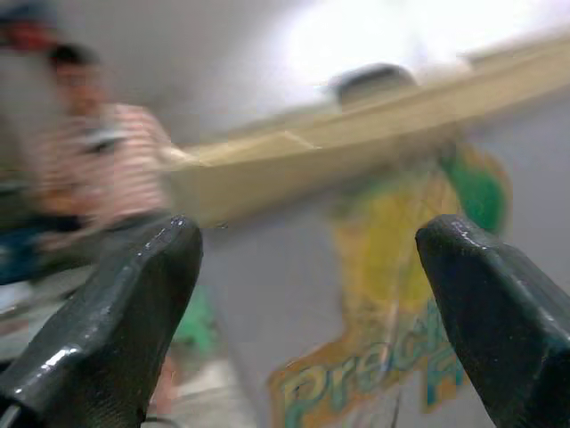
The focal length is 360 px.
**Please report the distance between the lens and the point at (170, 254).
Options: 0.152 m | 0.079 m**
0.079 m

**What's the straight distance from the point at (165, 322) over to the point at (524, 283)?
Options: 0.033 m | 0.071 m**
0.071 m

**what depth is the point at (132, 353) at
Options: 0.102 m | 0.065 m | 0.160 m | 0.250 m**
0.065 m

